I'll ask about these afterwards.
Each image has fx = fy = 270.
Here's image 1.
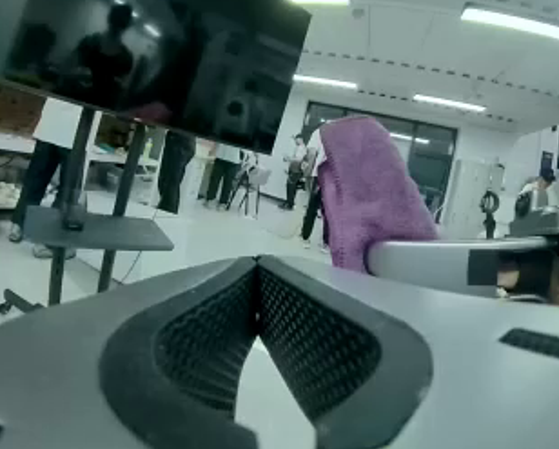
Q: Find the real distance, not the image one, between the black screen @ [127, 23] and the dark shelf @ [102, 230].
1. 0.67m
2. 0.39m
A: 1. 0.67m
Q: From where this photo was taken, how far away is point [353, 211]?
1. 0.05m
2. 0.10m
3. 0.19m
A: 3. 0.19m
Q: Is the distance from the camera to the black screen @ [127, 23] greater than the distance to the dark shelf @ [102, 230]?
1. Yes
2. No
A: 2. No
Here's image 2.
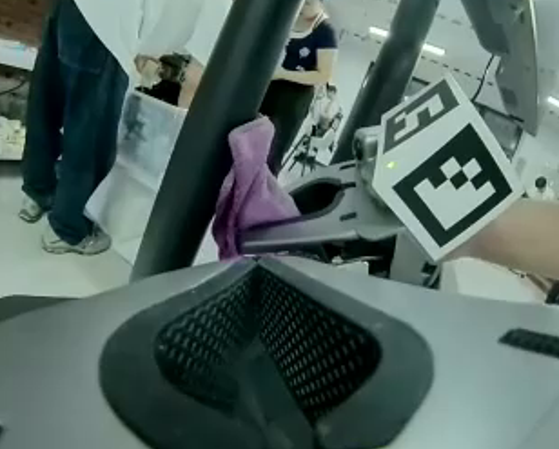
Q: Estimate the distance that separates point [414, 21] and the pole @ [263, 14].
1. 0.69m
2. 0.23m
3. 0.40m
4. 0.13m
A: 2. 0.23m
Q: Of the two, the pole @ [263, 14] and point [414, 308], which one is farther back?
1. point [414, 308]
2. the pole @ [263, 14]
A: 2. the pole @ [263, 14]
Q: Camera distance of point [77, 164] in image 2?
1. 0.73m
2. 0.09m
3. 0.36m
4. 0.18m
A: 1. 0.73m
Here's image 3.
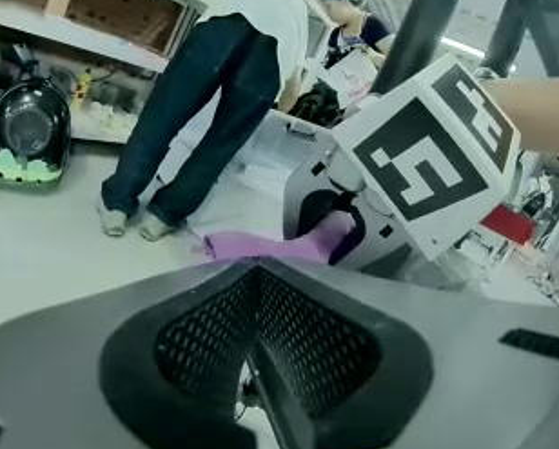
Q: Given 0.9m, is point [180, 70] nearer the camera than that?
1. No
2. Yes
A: 2. Yes
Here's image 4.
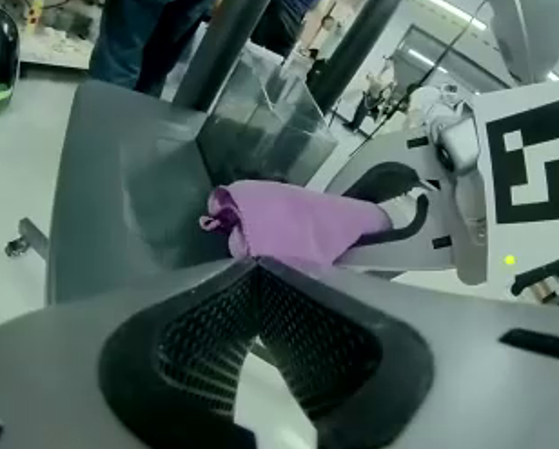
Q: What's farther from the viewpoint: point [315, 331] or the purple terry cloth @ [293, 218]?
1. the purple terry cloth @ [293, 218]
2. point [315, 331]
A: 1. the purple terry cloth @ [293, 218]
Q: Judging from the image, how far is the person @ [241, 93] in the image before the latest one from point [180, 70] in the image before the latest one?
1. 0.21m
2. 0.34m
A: 1. 0.21m
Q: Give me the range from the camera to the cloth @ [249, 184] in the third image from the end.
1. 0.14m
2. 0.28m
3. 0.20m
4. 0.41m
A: 3. 0.20m
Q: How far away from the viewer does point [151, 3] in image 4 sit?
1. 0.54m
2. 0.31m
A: 1. 0.54m
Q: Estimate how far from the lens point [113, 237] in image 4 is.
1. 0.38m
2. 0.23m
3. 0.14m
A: 3. 0.14m
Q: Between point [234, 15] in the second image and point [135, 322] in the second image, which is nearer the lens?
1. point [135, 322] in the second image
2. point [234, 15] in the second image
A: 1. point [135, 322] in the second image
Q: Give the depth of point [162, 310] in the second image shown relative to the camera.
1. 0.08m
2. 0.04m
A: 1. 0.08m
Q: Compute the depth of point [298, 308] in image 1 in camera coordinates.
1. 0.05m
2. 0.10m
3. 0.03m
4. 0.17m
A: 2. 0.10m
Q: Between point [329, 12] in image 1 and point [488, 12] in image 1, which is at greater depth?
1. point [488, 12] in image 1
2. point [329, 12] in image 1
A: 2. point [329, 12] in image 1
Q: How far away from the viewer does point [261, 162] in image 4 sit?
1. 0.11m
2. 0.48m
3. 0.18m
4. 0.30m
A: 3. 0.18m
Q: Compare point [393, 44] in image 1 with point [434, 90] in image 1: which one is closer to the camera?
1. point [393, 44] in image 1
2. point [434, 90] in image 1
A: 1. point [393, 44] in image 1
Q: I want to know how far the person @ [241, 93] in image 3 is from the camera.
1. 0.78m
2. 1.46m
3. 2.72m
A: 1. 0.78m
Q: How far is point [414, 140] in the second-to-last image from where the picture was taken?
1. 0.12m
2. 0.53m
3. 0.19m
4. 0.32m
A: 1. 0.12m
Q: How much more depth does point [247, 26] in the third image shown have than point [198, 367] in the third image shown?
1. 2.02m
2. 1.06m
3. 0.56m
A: 3. 0.56m
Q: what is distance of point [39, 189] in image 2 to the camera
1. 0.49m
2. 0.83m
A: 2. 0.83m
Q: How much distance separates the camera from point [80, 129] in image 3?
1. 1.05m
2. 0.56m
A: 1. 1.05m
